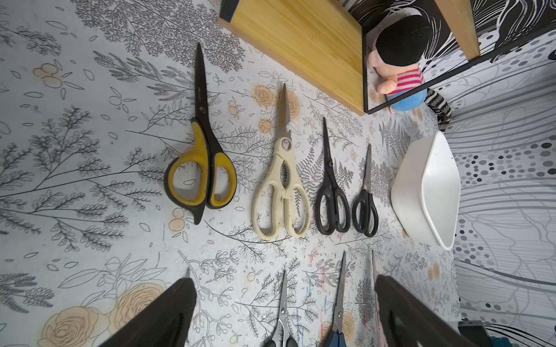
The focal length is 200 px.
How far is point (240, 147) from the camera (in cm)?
22.8
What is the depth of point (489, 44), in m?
0.474
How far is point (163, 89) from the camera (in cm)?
18.8
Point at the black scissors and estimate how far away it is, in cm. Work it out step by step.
Pixel: (331, 190)
Edges: (323, 129), (333, 229)
Span in pixels = √((333 − 323)² + (229 − 129)²) = 100 px
Actual span ≈ 14.7 cm
Distance = focal length × actual span ÷ span in pixels = 200 × 14.7 ÷ 100 = 29.4 cm
